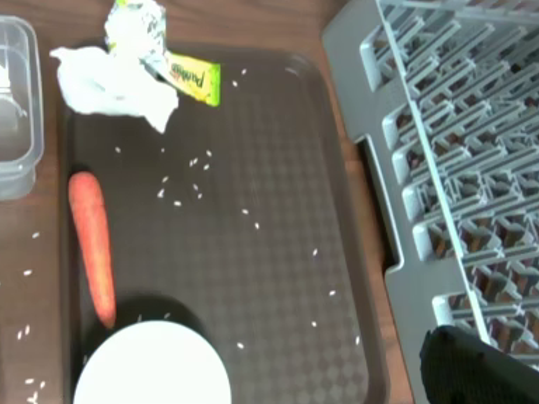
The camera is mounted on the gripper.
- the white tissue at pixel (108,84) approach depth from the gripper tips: 38 centimetres.
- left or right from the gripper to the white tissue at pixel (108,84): Left.
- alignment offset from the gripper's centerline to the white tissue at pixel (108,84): Left by 10 centimetres; down by 3 centimetres.
